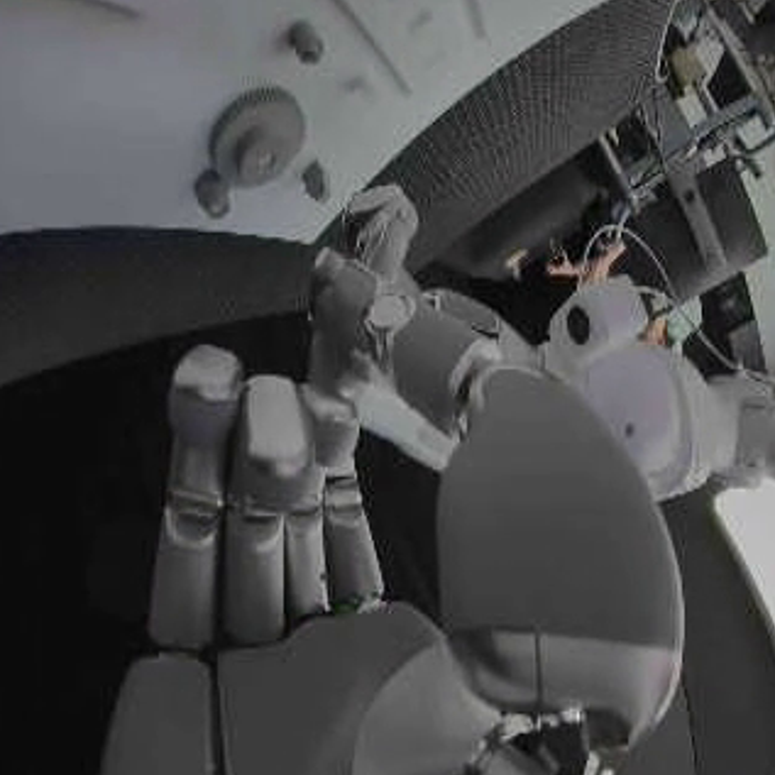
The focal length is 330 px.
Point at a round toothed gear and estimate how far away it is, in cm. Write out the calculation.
Position in the image: (257, 135)
Edge pixels: (257, 91), (257, 184)
Size in the image = 184 - 91 = 93 px
Real size: about 4.6 cm
Distance = focal length * real size / size in the image = 330 * 4.6 / 93 = 16.3 cm
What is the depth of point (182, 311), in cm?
30.8
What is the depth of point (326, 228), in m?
0.34
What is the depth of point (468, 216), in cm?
55.8
